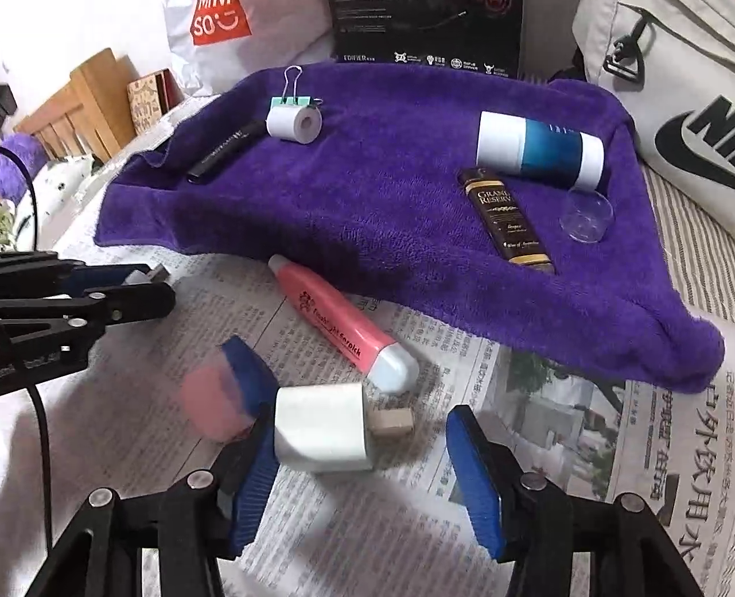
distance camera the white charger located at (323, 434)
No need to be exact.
10 centimetres

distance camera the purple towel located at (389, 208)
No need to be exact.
19 centimetres

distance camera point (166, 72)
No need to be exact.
57 centimetres

